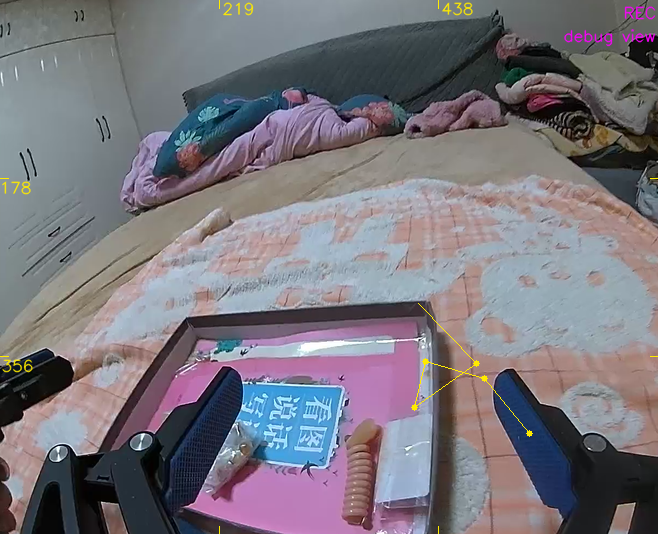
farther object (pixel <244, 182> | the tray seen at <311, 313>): Pixel <244, 182>
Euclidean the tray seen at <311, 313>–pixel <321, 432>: 13.4 centimetres
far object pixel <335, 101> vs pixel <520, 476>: Pixel <335, 101>
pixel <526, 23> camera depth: 132.6 centimetres
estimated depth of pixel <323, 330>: 35.7 centimetres
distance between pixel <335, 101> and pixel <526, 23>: 129.8 centimetres
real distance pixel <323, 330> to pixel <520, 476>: 24.4 centimetres
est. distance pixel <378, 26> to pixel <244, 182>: 136.7 centimetres
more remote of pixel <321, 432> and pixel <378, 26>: Pixel <378, 26>
